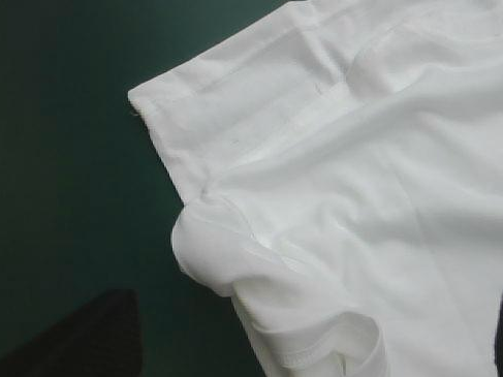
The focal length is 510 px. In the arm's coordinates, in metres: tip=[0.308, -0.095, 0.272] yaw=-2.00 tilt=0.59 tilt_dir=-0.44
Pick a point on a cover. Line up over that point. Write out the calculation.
Cover: pixel (290, 153)
Spot straight below the gripper: (320, 314)
Error right in the image: about -0.017 m
Error up in the image: about 0.103 m
Image right, in the arm's axes = (cos(yaw), sin(yaw)) = (cos(-2.00), sin(-2.00)) = (-0.416, -0.909)
Image up, in the arm's axes = (-sin(yaw), cos(yaw)) = (0.909, -0.416)
Move = error right * image right + error up * image up = -0.017 * (-0.416, -0.909) + 0.103 * (0.909, -0.416) = (0.101, -0.027) m
New position = tip + move = (0.308, -0.095) + (0.101, -0.027) = (0.409, -0.122) m
Length of the move = sqrt(0.101^2 + (-0.027)^2) = 0.105 m
Lined up before the move (within 0.02 m)? 0.105 >= 0.02, so no
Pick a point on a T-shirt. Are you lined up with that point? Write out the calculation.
T-shirt: pixel (456, 153)
Spot straight below the gripper: (320, 314)
Error right in the image: about 0.092 m
Error up in the image: about 0.100 m
Image right, in the arm's axes = (cos(yaw), sin(yaw)) = (cos(-2.00), sin(-2.00)) = (-0.416, -0.909)
Image up, in the arm's axes = (-sin(yaw), cos(yaw)) = (0.909, -0.416)
Move = error right * image right + error up * image up = 0.092 * (-0.416, -0.909) + 0.100 * (0.909, -0.416) = (0.053, -0.125) m
New position = tip + move = (0.308, -0.095) + (0.053, -0.125) = (0.361, -0.220) m
Length of the move = sqrt(0.053^2 + (-0.125)^2) = 0.136 m
Lined up (within 0.02 m)? 0.136 >= 0.02, so no
